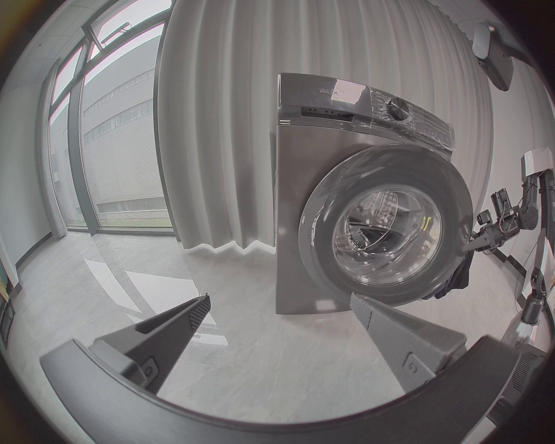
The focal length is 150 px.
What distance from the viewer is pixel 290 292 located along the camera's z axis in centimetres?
52.3

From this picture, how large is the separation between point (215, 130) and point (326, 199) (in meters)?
0.753

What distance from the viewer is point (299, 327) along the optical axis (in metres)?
0.560

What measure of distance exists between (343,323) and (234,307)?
0.506 meters

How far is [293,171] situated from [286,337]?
61.3cm

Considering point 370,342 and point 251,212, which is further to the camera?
point 251,212

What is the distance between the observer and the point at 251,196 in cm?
90.9

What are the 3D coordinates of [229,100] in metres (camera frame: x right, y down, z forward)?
(-0.242, -0.625, 0.622)

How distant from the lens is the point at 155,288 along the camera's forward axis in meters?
0.681

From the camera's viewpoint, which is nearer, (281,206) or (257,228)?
(281,206)

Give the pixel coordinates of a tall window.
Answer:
(110,115)

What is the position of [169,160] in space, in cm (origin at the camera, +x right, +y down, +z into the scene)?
(-62.9, -35.6, 72.7)

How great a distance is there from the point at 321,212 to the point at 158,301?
2.911 ft

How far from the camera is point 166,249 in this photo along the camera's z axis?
1.013 meters

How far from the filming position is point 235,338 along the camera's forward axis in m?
0.508

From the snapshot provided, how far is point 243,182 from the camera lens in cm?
85.0

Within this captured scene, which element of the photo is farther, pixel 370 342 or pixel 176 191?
pixel 176 191

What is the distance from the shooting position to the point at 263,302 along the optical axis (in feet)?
2.225
